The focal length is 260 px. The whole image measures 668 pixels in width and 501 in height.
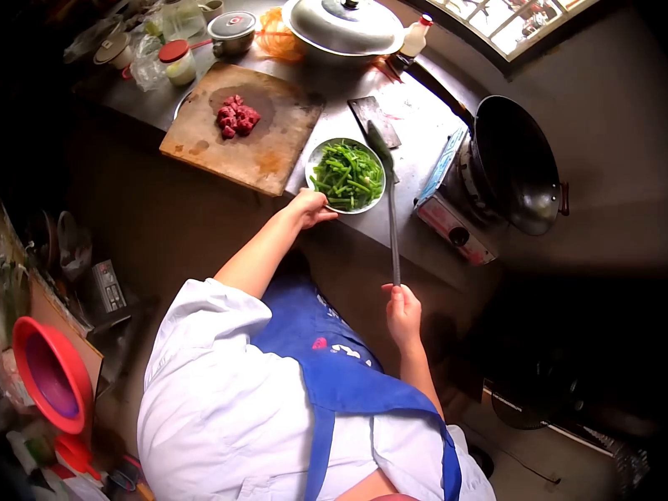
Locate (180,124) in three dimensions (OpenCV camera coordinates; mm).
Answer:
(-387, -321, 507)

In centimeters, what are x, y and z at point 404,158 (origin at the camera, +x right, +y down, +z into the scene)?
(19.7, -25.1, 65.4)

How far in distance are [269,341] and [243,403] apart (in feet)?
0.80

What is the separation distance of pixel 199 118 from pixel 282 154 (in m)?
0.25

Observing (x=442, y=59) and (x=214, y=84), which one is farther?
(x=442, y=59)

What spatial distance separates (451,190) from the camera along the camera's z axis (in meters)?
0.57

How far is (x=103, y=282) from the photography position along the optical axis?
0.86 metres

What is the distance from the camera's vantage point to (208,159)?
522mm

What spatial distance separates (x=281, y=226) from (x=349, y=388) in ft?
0.97

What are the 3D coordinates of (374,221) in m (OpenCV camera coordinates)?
(0.100, -0.070, 0.623)

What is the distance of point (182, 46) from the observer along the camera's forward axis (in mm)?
385

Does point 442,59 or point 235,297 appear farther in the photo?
point 442,59

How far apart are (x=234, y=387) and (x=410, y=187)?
62.3 centimetres

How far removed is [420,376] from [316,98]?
0.68 metres

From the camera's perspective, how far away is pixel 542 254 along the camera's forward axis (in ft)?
5.26

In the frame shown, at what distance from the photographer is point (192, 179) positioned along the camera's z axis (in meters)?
1.58

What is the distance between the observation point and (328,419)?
0.19 meters

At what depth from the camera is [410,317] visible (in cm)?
43.9

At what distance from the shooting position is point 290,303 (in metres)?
0.56

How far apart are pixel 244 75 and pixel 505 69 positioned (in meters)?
0.88

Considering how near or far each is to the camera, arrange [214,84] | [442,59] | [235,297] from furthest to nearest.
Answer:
[442,59] > [214,84] > [235,297]

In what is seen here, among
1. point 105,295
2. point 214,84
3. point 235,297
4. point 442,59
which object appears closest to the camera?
point 235,297
